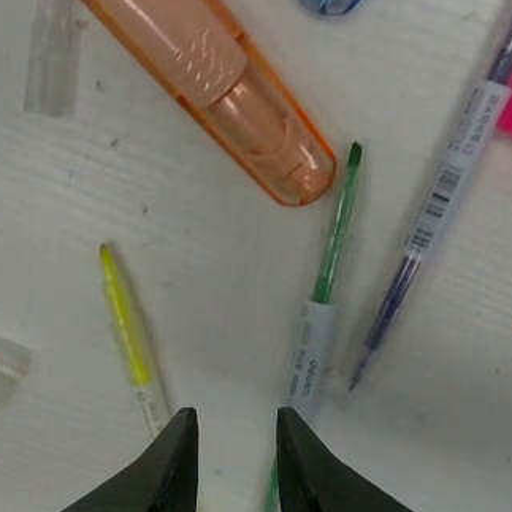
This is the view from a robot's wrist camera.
- If the blue pen seen at (487, 103) slid straight away from the gripper, which way would it move across this image, left or right?
- right
- If the yellow pen seen at (130, 335) tows the green pen seen at (311, 357) behind it, which way is the pair heading in the image, right or left?
- left
- For someone facing the camera, would it be right to tell them the green pen seen at (311, 357) is on their left compared to the blue pen seen at (487, 103)?
- no
